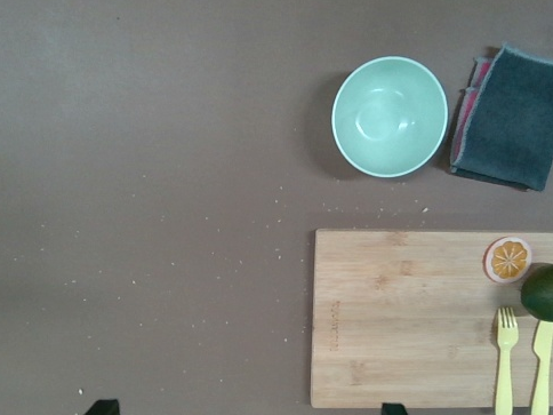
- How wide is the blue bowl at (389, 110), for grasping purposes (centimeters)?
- I'd put it at 11.9 centimeters.
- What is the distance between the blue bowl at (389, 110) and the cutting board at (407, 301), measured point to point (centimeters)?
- Looks like 22.7 centimeters.
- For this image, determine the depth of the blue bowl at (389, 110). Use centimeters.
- 48.6 centimeters, roughly.
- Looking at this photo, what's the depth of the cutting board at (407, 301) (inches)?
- Its depth is about 21.4 inches.
